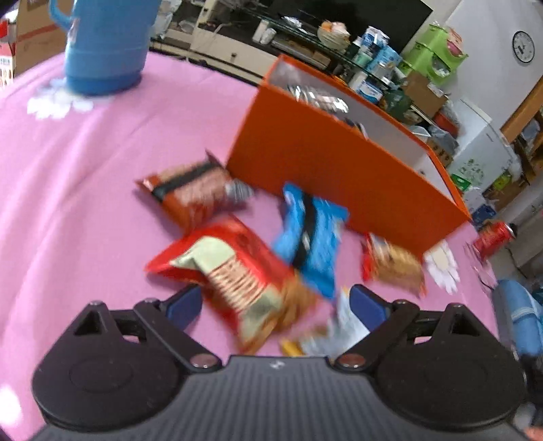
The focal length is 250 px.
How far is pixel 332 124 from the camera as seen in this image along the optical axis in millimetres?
193

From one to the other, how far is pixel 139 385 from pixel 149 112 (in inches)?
11.95

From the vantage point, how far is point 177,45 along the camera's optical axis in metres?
1.194

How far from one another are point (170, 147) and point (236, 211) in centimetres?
10.3

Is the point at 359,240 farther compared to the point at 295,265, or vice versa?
the point at 359,240

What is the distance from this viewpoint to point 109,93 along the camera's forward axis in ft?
0.803

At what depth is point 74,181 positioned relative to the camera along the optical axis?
16.2 cm

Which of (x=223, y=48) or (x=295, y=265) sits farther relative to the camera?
(x=223, y=48)

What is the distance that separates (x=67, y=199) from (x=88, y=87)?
18.6cm

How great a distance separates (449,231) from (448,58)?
6.311 feet

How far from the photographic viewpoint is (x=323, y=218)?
0.754ft

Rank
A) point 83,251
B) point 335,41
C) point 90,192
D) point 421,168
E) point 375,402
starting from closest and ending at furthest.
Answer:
point 375,402, point 83,251, point 90,192, point 421,168, point 335,41

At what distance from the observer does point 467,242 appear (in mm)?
493

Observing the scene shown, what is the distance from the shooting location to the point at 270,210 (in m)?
0.246

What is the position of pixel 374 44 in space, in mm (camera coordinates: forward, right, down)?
(1225, 610, -1151)

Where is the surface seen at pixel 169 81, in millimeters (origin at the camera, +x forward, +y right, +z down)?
(319, -171, -223)

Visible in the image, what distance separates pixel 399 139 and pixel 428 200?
0.171 m

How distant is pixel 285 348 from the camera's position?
0.534 feet

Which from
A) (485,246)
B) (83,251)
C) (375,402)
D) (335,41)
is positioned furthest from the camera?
(335,41)

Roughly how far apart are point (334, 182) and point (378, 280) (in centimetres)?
11.8

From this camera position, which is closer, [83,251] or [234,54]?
[83,251]

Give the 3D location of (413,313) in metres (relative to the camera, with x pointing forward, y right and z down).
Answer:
(0.083, 0.052, 0.034)

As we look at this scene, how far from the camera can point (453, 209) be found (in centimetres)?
24.1
